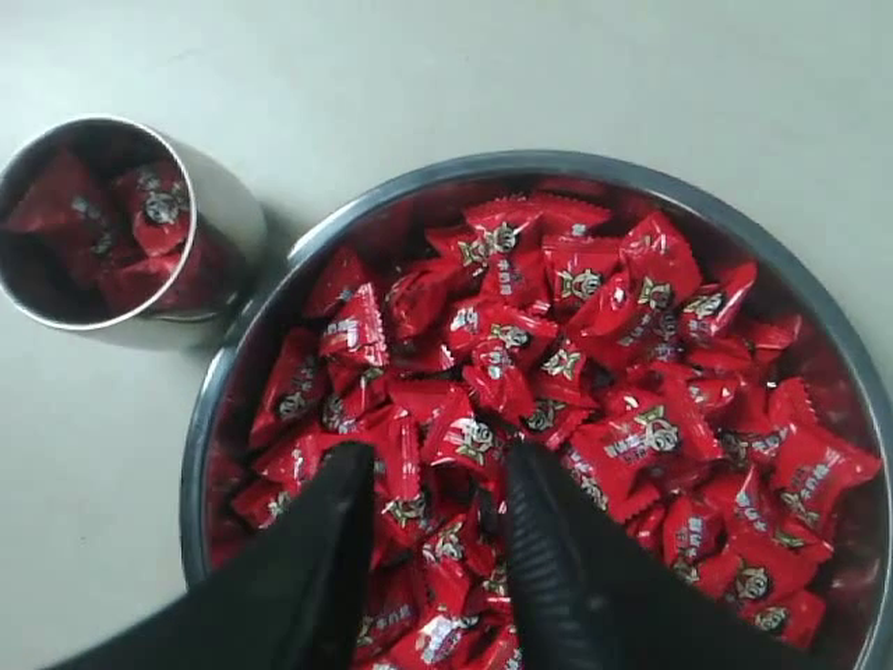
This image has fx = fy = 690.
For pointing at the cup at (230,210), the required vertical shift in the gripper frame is up.
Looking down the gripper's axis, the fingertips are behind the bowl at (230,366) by 114 mm.
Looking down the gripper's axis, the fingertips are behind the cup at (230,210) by 125 mm.
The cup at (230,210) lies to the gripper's left.
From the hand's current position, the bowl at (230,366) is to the left.
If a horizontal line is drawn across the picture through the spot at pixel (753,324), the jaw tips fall below it.
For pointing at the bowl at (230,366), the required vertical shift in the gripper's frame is down.
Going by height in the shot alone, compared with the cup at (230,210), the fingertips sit lower.
